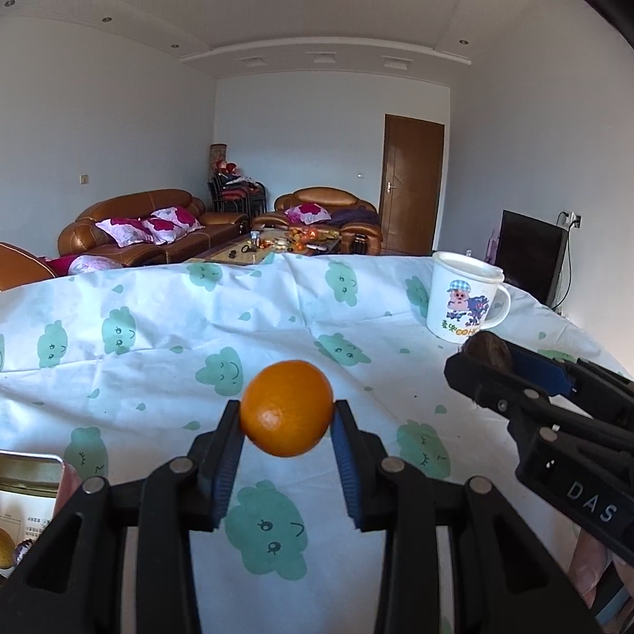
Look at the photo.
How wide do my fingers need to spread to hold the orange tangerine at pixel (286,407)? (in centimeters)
3.8 centimeters or so.
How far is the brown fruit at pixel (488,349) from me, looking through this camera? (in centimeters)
Maybe 12.4 centimeters.
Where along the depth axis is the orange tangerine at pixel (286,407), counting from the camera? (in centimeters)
Estimated at 10.2 centimeters.
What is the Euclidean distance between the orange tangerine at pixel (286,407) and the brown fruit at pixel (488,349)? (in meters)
I get 0.104 meters.
